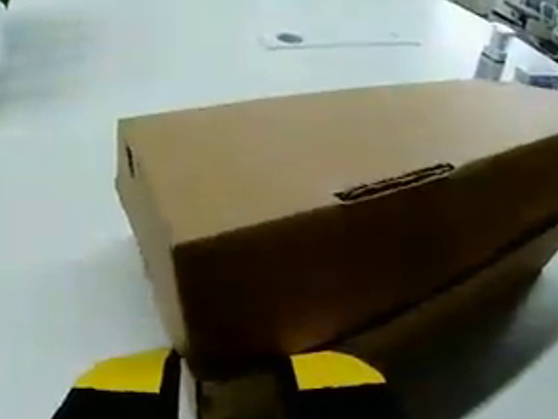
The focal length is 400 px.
The image puts the brown cardboard shoe box at (x=370, y=195) at a depth of 0.098 m.
Along the optical axis, the spot at pixel (x=456, y=25) lies beyond the spot at pixel (x=286, y=16) by 0.138 m.
The spot at pixel (x=246, y=42) is at a depth of 0.538 m.
Of the spot at pixel (x=193, y=16) and the spot at pixel (x=305, y=179), the more remote from the camera is the spot at pixel (x=193, y=16).
